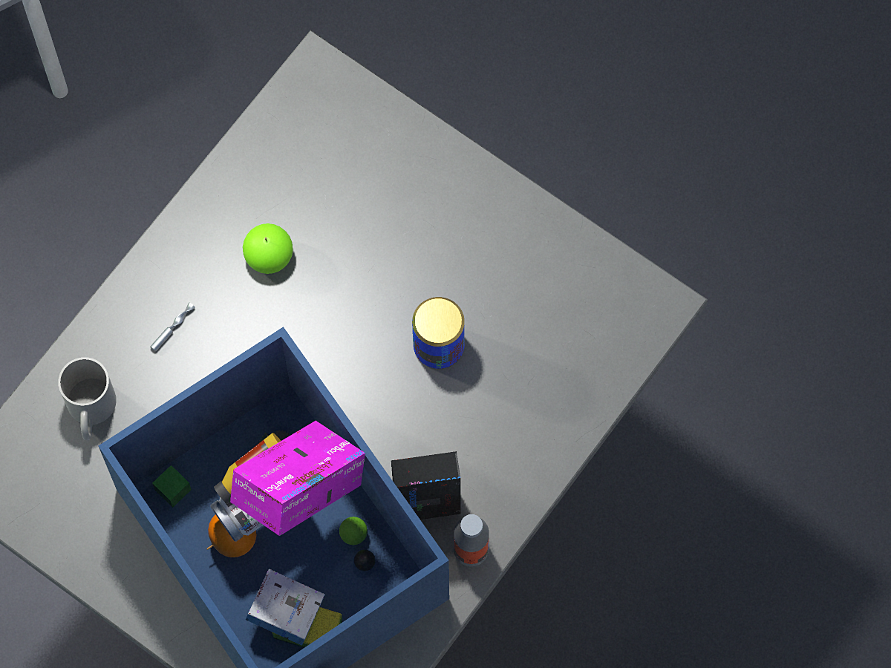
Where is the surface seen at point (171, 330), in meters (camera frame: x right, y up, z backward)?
(-0.397, 0.005, -4.176)

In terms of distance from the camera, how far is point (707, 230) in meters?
5.122

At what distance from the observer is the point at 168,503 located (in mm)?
4099

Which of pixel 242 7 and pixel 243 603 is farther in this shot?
pixel 242 7

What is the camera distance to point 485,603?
16.098 feet

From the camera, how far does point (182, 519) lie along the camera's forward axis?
4094 millimetres

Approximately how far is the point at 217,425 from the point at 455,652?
3.069 ft

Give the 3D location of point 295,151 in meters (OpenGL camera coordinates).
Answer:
(-0.221, 0.270, -4.276)

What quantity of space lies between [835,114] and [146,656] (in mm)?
1560

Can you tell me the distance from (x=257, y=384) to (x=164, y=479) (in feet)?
0.617

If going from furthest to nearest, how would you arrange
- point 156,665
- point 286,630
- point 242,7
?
point 242,7 > point 156,665 > point 286,630

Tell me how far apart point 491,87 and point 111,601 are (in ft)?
4.983

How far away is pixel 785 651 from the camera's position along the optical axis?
4877 millimetres

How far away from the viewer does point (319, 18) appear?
17.249 ft

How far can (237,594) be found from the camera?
405.8cm

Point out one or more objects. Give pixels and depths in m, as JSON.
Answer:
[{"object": "box", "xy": [297, 477], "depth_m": 3.833}]

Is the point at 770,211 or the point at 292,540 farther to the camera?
the point at 770,211

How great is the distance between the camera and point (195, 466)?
411.8 cm
